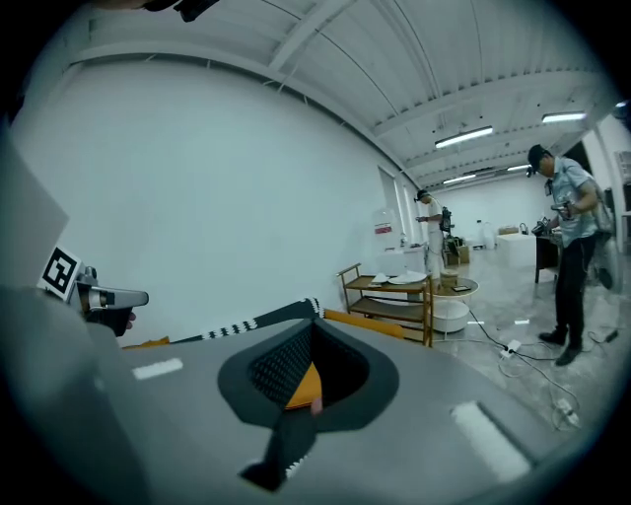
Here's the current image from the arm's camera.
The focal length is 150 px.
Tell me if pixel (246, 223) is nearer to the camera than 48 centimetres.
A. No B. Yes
A
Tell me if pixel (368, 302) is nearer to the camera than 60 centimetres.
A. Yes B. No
B
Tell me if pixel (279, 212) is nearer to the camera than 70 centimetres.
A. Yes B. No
B
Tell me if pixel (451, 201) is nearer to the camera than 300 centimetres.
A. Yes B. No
B
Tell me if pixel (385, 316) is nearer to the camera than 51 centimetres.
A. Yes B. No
B
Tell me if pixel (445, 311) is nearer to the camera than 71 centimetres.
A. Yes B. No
B
